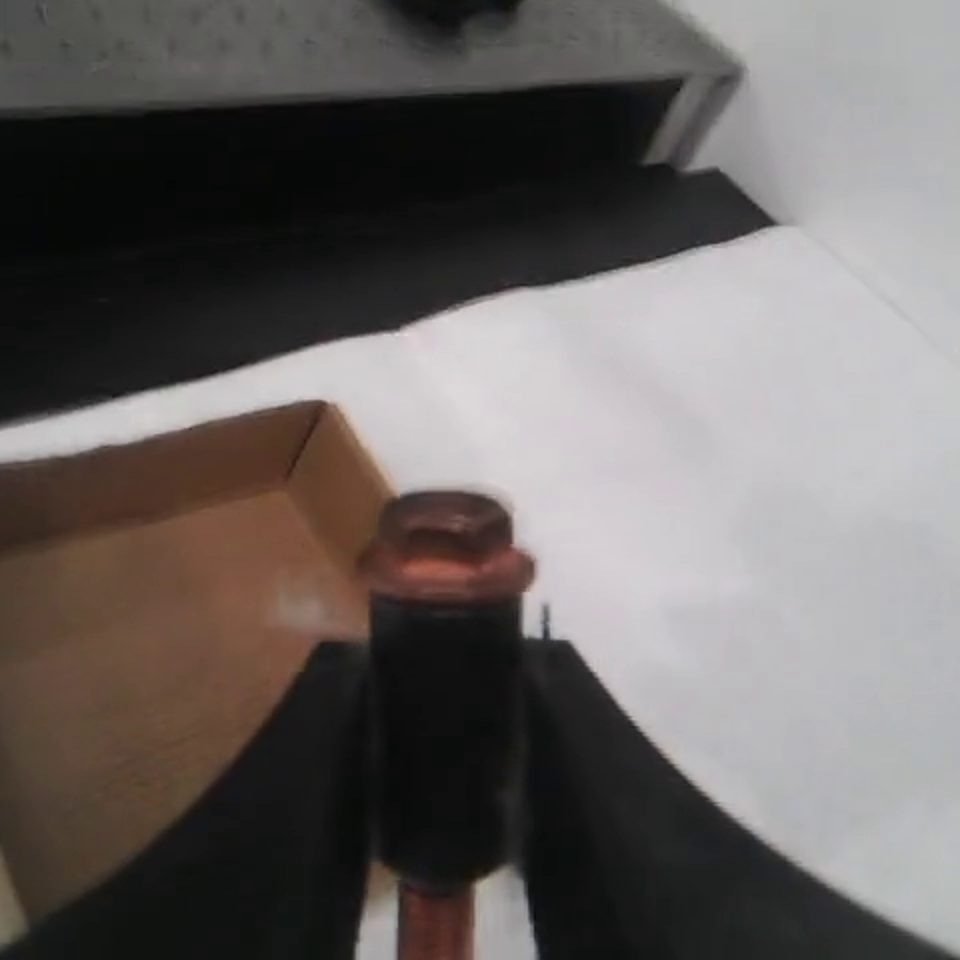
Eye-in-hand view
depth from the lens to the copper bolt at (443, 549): ~10.2 cm
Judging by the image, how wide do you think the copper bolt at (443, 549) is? ~1.5 cm
